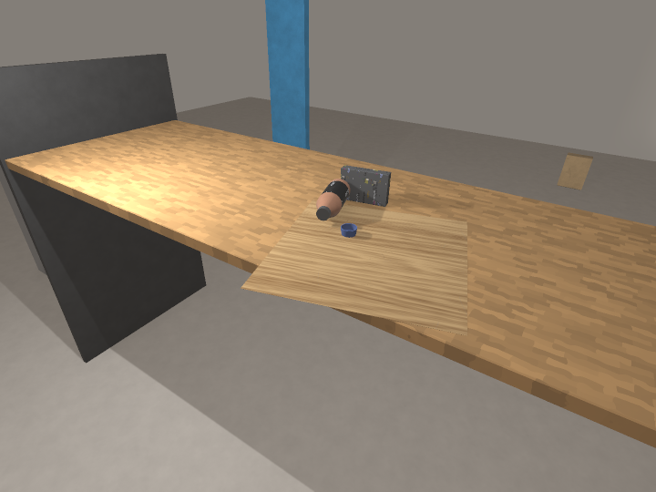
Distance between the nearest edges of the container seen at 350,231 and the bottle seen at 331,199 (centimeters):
3.5 cm
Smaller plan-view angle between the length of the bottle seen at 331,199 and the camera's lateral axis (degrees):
75°
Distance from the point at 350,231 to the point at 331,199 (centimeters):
9.7 cm
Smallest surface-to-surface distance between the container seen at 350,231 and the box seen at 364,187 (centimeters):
14.6 cm
